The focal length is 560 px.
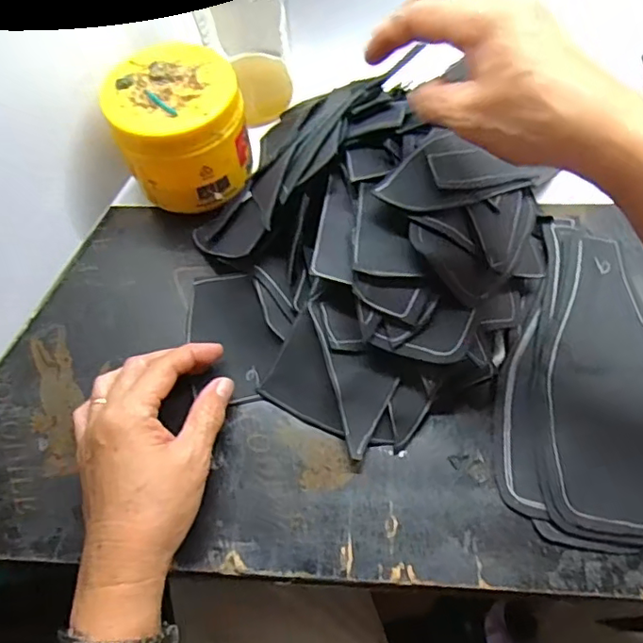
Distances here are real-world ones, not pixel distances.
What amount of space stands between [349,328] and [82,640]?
0.219 m

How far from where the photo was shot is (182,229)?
1.436ft

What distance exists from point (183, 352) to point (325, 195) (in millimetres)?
134

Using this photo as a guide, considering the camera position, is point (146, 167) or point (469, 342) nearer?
point (469, 342)

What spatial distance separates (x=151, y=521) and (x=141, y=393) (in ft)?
0.232

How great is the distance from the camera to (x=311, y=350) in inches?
14.61

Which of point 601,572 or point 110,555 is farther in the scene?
point 601,572

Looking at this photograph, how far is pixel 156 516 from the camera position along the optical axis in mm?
297

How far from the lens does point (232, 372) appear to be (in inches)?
15.03

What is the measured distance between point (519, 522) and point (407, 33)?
0.927 ft

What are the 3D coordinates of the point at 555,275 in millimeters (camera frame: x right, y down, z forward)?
(165, -32, 395)

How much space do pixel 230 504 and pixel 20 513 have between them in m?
0.130

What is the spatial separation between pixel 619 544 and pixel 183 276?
33.3 cm

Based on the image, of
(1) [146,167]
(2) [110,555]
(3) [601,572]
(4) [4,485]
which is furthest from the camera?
(1) [146,167]

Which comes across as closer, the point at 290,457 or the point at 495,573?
the point at 495,573

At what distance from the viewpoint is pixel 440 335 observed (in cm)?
34.5

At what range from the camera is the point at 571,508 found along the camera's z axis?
0.328 metres

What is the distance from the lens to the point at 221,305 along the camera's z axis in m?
0.397

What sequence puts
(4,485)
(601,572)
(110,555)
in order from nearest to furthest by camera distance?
1. (110,555)
2. (601,572)
3. (4,485)

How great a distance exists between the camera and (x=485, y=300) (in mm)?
353

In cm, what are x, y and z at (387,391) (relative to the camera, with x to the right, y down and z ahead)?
(4.2, 4.5, 35.6)

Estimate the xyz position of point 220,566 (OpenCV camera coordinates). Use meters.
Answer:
(-0.059, 0.143, 0.328)

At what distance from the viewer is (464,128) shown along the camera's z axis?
10.76 inches
